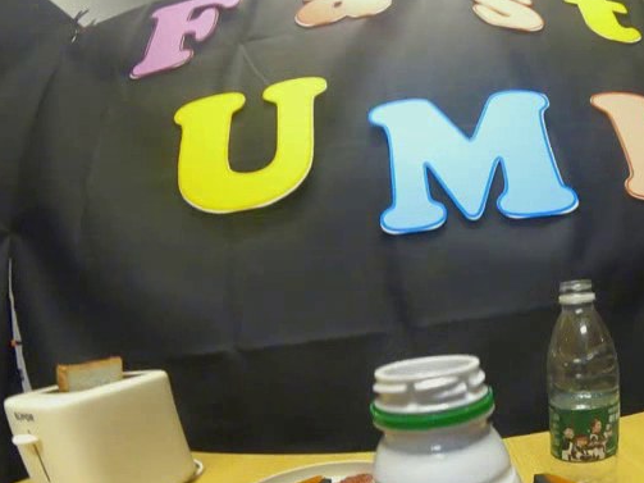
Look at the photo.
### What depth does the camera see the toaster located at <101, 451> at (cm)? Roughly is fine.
Maybe 30 cm.

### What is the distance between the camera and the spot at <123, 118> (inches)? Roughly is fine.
Somewhere near 33 in.

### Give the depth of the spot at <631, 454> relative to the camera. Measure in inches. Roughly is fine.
I'd say 11 in.

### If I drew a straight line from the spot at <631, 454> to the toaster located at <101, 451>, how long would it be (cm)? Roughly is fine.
Roughly 51 cm in a straight line.

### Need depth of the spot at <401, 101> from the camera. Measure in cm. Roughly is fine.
Maybe 71 cm.

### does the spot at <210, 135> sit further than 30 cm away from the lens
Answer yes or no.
Yes

